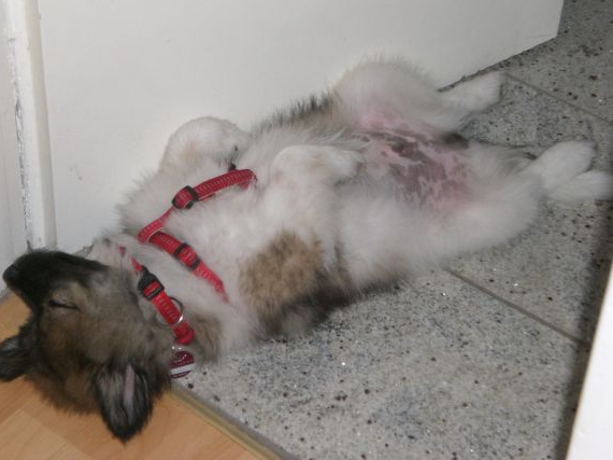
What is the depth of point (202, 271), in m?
1.599
